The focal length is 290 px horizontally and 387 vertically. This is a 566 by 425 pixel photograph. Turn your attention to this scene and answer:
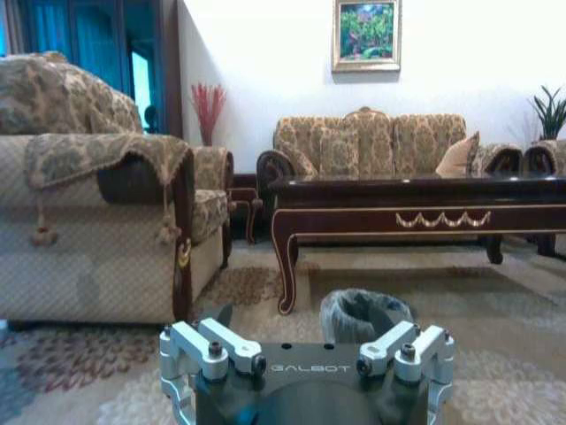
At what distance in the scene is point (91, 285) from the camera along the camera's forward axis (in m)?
1.246

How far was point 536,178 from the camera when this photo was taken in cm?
131.3

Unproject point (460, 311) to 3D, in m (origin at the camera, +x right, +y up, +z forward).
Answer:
(0.862, -0.366, 1.417)

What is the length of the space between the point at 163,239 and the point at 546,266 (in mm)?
2433

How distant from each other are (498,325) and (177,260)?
4.770 feet

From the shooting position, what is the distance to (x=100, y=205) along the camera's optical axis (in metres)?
1.122

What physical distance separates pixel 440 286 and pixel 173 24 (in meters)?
3.213

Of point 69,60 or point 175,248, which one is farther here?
point 69,60

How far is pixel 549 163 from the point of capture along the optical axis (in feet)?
6.912

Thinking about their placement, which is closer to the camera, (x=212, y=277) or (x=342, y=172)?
(x=212, y=277)

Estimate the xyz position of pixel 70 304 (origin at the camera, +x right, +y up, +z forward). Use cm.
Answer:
(-95.3, -30.1, 125.2)

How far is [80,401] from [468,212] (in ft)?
5.430

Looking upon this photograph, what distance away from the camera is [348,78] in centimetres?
326.0

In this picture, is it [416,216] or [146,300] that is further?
[416,216]

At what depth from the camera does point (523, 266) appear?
1954mm

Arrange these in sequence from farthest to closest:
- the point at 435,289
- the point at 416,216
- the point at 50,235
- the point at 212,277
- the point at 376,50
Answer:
1. the point at 376,50
2. the point at 212,277
3. the point at 435,289
4. the point at 416,216
5. the point at 50,235

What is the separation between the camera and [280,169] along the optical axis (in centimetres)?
248.7

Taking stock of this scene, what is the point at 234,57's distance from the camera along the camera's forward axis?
3.291m

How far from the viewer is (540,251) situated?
218.2 centimetres

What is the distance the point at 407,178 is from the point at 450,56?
242.2 centimetres

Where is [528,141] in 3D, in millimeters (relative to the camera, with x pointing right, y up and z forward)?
(2689, 595, 3181)

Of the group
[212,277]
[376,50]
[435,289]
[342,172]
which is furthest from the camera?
[376,50]

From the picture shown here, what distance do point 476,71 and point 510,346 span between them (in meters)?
2.853
